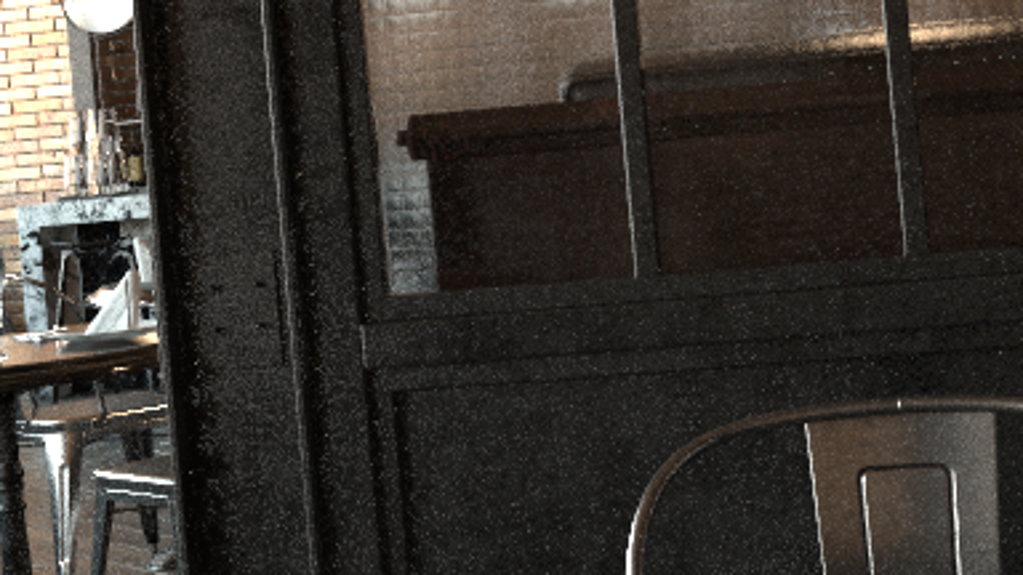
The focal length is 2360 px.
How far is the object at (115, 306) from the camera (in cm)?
481.3
